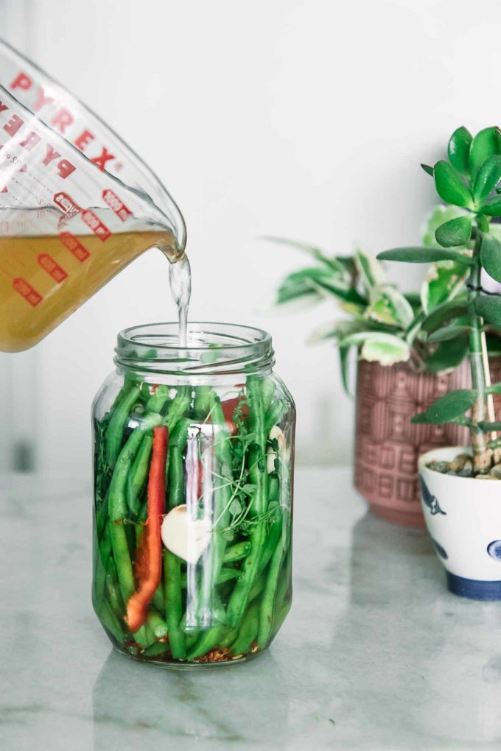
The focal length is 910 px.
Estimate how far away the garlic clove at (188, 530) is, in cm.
61.7
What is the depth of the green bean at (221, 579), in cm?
62.9
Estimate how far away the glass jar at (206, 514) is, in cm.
63.1
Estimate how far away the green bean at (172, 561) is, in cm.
62.1
